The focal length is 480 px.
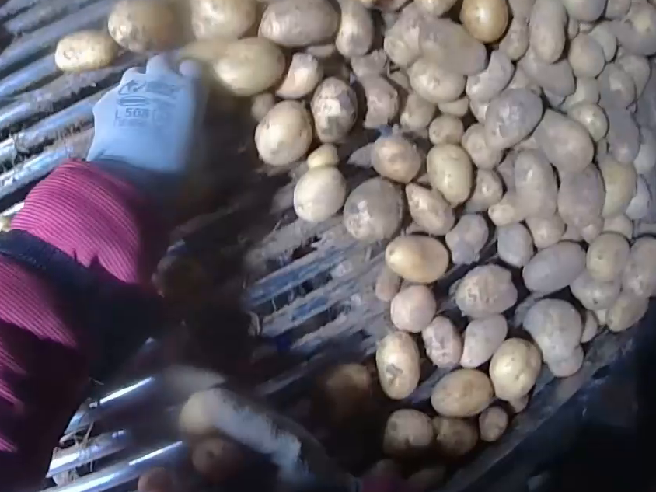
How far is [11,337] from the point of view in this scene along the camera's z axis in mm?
208

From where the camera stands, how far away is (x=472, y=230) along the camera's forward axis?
436 millimetres

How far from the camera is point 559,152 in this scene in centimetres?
38.4

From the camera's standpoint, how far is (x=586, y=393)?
0.453 m

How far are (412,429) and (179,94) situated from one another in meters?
0.323

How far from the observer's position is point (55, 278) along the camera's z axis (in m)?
0.237

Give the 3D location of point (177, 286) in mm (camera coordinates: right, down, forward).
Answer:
(-121, 33, 374)

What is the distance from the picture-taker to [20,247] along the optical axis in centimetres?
23.6

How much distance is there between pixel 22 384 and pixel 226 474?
0.454 feet

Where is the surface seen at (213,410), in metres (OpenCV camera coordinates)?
(-0.066, 0.101, 0.275)

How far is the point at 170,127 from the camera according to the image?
0.999 feet

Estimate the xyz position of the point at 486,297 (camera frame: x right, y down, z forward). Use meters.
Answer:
(0.148, 0.046, 0.421)

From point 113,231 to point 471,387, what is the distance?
321mm

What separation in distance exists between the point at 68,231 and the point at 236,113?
0.634 feet

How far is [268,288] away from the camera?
39.5 cm

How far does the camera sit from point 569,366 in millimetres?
432
